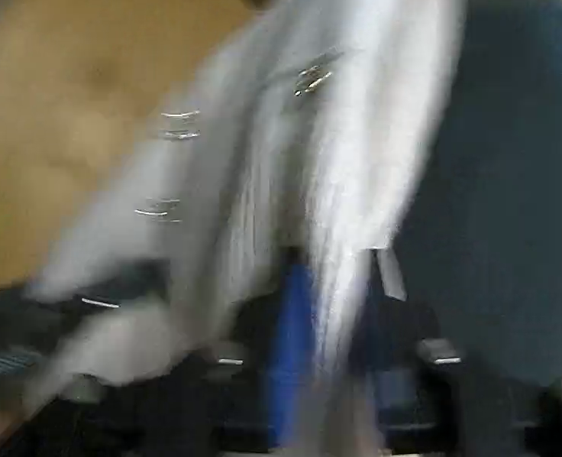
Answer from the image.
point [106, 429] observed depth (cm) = 7.2
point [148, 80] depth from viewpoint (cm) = 39.2
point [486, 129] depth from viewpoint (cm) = 19.1
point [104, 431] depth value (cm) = 7.2
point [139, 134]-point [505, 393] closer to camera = point [505, 393]
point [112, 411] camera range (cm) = 7.6
